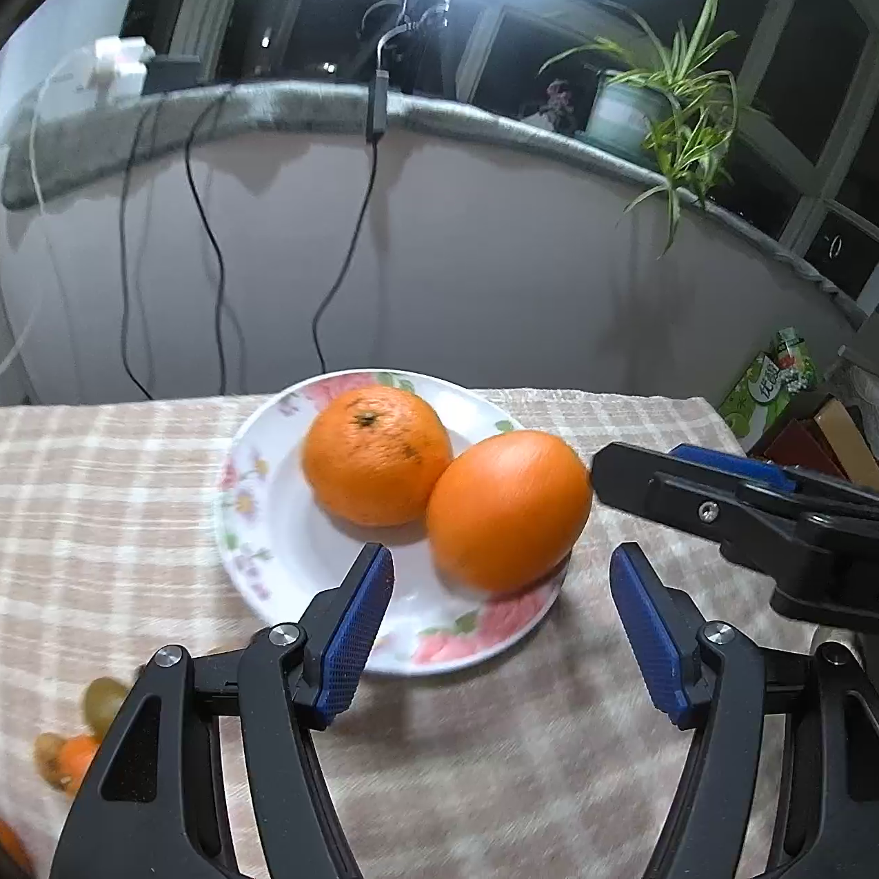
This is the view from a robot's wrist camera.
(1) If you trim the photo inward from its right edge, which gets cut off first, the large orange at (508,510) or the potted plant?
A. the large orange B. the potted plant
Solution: B
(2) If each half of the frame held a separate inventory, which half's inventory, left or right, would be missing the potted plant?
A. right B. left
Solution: B
